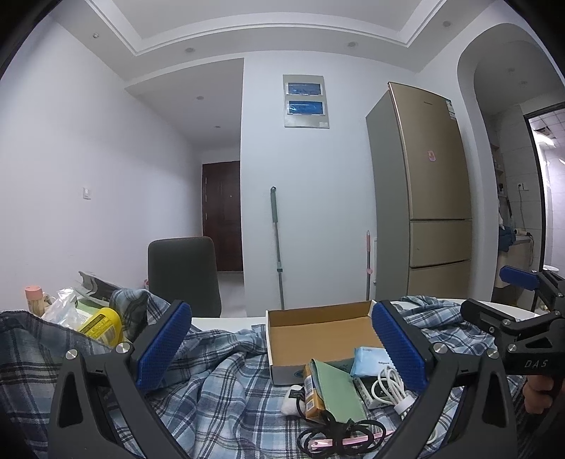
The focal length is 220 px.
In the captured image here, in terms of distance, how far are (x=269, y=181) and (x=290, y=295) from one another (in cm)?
81.1

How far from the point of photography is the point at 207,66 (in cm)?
144.0

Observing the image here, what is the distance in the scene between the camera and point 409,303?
521 millimetres

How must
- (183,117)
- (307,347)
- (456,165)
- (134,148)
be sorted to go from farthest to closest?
(183,117), (134,148), (456,165), (307,347)

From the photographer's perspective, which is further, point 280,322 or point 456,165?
point 456,165

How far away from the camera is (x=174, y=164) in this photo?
284.3 centimetres

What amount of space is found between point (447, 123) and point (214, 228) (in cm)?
399.2

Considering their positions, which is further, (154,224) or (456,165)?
(154,224)

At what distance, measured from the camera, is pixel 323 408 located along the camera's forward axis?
166mm

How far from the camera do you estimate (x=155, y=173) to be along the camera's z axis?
92.26 inches

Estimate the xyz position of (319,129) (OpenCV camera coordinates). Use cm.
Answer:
(27.0, -79.4, 143.1)

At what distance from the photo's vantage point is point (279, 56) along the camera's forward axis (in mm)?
1368

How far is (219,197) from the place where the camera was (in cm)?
404.6

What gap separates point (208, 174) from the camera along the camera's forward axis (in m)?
4.033

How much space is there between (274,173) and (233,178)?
9.151ft

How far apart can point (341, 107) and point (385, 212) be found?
2.859 ft

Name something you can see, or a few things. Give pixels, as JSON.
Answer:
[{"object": "yellow bottle", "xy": [102, 325]}]

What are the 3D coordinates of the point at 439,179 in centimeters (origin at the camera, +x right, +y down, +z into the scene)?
(87.8, -32.8, 95.2)
